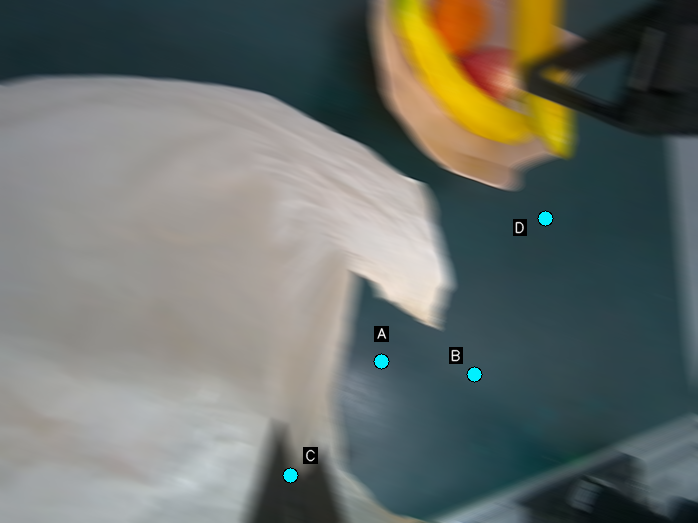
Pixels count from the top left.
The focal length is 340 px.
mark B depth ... 41 cm
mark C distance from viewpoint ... 7 cm
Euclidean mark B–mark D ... 20 cm
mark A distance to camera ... 36 cm
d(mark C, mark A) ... 29 cm
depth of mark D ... 46 cm
